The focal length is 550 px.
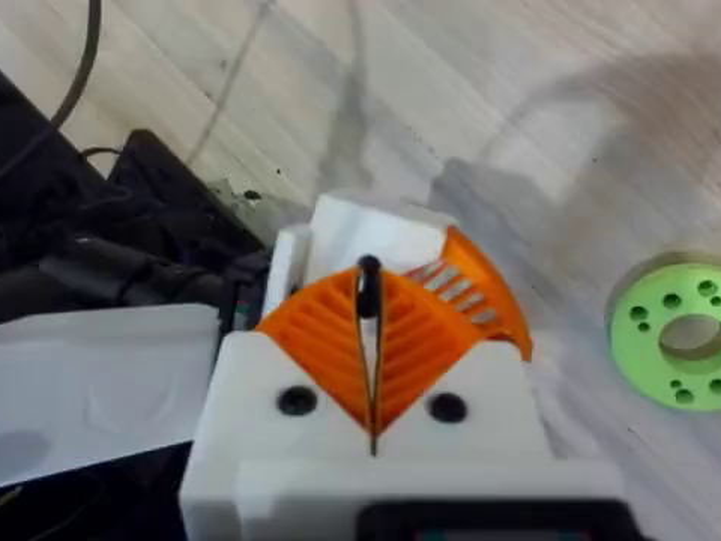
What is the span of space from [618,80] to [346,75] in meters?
0.171

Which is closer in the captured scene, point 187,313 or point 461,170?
point 187,313

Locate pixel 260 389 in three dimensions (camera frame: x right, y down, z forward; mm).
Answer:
(-27, 32, 148)

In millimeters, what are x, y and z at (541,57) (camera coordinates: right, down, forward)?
(108, -128, 328)

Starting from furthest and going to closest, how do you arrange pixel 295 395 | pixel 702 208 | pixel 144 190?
pixel 144 190 → pixel 702 208 → pixel 295 395

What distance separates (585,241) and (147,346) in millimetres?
266

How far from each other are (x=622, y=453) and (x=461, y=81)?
0.271 metres

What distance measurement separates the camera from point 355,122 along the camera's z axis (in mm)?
383

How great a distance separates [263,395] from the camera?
146mm

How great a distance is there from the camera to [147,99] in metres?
0.444

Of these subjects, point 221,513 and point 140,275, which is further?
point 140,275

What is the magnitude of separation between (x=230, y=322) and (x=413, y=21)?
237 millimetres

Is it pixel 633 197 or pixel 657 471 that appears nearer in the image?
pixel 633 197

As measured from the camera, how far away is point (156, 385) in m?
0.211

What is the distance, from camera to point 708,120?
30.5cm

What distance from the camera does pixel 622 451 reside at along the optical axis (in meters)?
0.376

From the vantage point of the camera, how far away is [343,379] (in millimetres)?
156

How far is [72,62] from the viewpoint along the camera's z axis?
1.516ft

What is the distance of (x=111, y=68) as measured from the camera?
44.9 centimetres

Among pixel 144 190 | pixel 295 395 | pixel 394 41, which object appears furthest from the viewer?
pixel 144 190

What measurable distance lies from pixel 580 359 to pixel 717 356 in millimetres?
77

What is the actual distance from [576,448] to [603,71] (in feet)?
0.820

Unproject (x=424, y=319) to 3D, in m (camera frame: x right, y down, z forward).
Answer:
(0.019, 0.015, 0.168)
